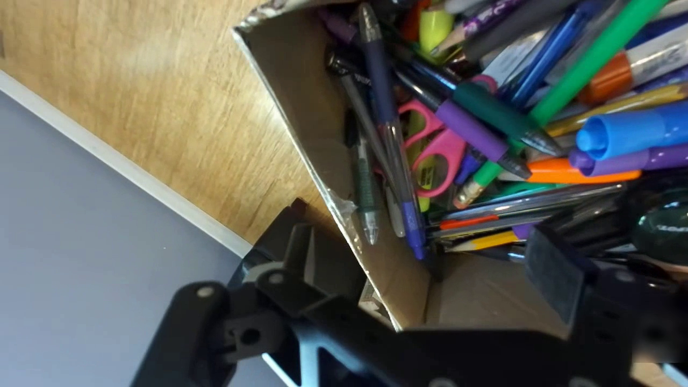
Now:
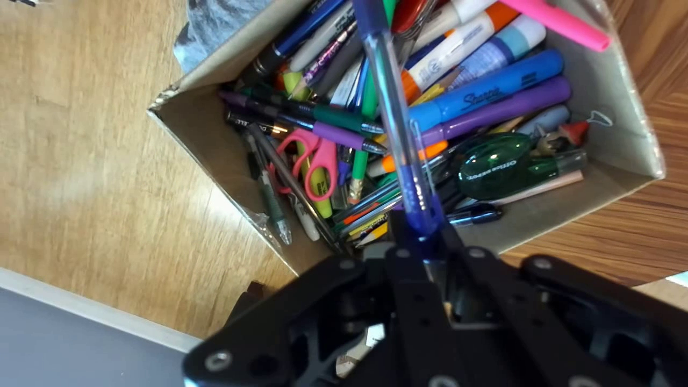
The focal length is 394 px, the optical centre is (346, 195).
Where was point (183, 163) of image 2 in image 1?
hidden
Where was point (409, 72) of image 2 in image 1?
[628, 53]
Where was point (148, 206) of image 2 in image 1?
[213, 98]
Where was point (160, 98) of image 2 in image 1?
[254, 15]
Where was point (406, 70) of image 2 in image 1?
[624, 50]
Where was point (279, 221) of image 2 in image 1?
[368, 212]
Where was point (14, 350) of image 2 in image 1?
[77, 200]
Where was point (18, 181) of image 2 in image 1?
[97, 42]
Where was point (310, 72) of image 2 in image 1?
[476, 21]
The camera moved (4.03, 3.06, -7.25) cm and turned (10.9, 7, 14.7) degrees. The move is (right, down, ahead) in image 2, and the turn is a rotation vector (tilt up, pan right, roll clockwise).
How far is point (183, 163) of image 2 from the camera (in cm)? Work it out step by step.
Match in image 1: hidden, so can't triangulate
Depth ~ 145.5 cm
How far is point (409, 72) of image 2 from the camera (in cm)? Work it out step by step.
Match in image 1: (628, 53)
Lens distortion: small
With the camera's turn undone = (628, 53) rotated by (-10.9, -7, -14.7) degrees = (518, 87)
Parallax in x = 518 - 409 = 109 px
Pixels from centre = 518 - 346 = 172 px
Depth = (focal length * move right - pixels from centre * move ahead) / parallax = (394 * 4.03 - 172 * (-7.25)) / 109 = (1587.82 - (-1247)) / 109 = 2834.82 / 109 = 26.0 cm
